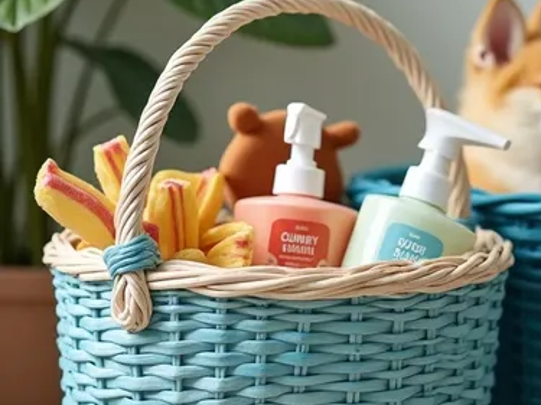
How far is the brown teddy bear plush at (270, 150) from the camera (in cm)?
112.7
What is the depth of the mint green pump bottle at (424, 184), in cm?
97.9
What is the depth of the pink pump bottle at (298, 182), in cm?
98.8
